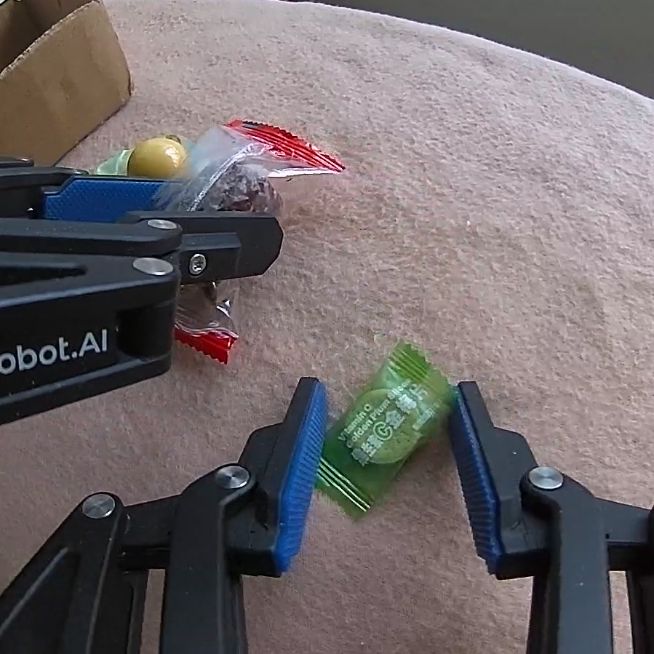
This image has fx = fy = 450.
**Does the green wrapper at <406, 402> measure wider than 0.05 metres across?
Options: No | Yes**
No

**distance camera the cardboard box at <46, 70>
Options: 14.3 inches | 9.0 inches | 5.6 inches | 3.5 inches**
5.6 inches

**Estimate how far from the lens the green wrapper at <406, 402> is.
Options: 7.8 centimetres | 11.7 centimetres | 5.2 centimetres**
11.7 centimetres

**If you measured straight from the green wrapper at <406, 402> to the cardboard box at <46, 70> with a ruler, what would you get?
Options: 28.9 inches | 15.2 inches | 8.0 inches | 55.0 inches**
8.0 inches

